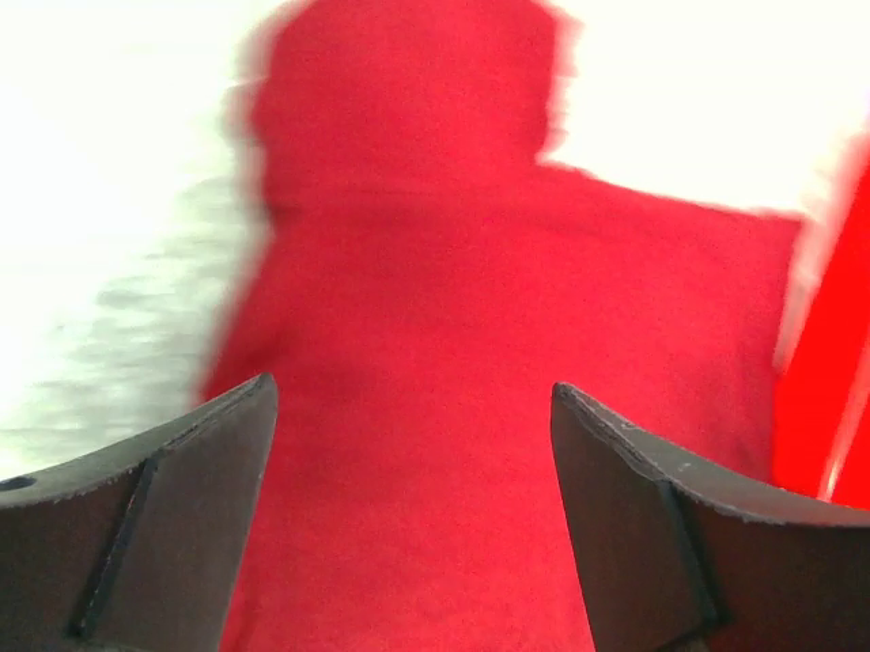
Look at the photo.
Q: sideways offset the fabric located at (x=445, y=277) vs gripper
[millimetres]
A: 11 mm right
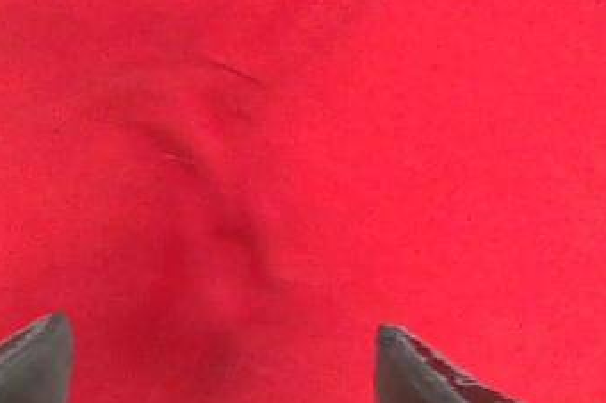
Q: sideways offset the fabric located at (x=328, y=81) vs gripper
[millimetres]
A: 42 mm right
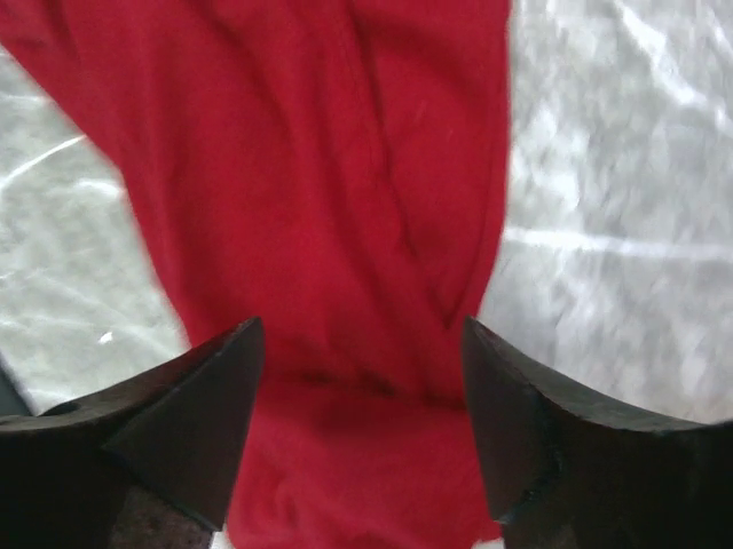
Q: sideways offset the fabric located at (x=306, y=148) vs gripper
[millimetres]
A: 23 mm left
